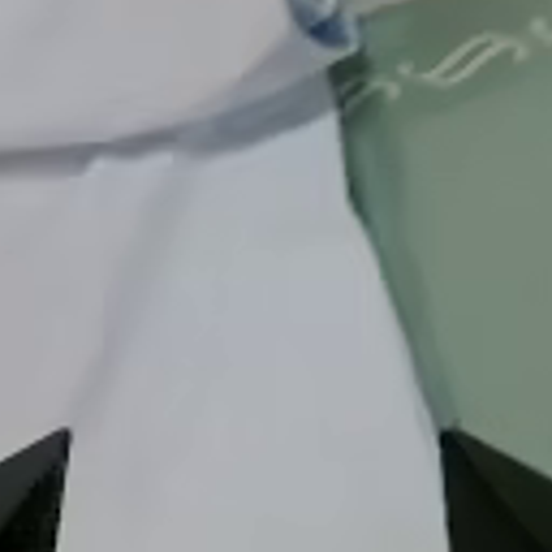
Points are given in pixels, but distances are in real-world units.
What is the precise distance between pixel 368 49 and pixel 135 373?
0.143 metres

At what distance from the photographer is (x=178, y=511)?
35.1cm

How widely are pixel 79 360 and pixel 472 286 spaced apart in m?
0.154

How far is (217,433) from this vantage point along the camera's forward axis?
0.330 metres

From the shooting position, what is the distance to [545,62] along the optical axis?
23.8 cm

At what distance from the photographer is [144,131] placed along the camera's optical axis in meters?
0.306

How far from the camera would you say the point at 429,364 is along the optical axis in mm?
280

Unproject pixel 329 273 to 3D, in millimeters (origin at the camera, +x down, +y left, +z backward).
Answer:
(-1, -16, -287)

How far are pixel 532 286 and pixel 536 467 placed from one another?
0.052 meters

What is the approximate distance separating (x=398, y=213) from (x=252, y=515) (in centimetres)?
12.3

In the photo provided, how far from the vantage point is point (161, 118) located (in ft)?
0.989

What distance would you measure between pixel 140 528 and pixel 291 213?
0.480 feet

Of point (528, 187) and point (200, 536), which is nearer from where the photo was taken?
point (528, 187)

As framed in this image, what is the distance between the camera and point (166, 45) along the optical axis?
11.50 inches

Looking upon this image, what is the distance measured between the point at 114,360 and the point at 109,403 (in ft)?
0.059

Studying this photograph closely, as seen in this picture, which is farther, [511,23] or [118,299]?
[118,299]

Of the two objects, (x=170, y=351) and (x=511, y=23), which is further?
(x=170, y=351)

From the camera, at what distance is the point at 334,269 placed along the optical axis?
0.286 meters

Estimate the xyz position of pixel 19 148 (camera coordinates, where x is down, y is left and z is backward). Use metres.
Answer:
(-0.044, 0.088, -0.336)

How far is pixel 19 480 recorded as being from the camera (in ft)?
0.543

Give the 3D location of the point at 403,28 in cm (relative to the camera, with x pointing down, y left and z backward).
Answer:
(-6.4, -3.3, -25.4)
